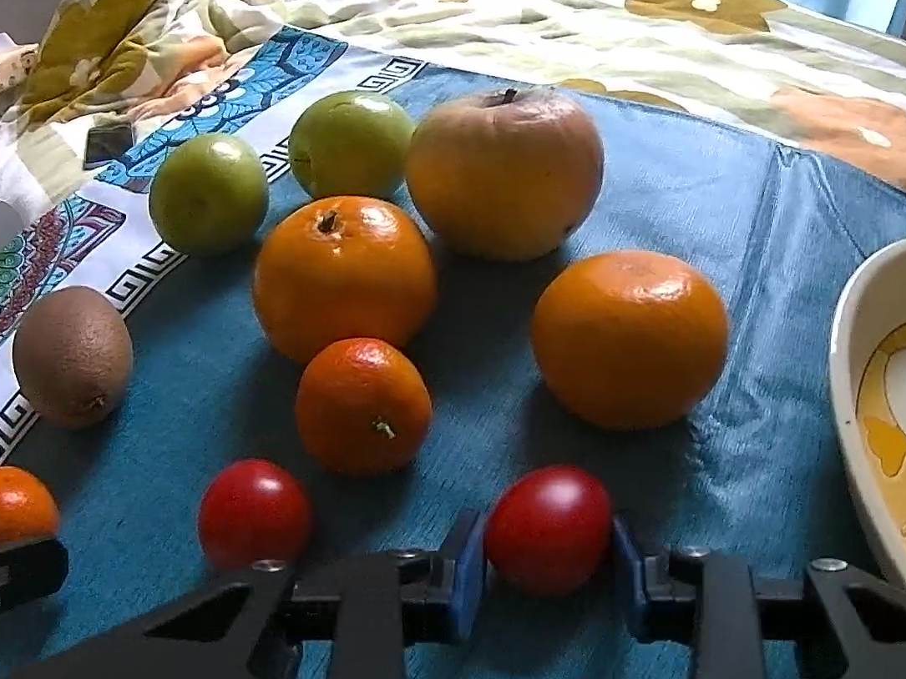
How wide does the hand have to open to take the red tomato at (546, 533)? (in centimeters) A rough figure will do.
about 3 cm
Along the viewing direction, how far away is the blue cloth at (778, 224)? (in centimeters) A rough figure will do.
about 27 cm
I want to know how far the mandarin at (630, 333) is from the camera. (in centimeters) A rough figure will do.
about 17 cm
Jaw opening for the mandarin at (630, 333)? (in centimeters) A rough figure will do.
about 6 cm
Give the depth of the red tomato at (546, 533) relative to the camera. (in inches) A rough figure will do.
about 5 in
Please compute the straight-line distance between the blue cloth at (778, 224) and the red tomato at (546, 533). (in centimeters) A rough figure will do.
about 20 cm
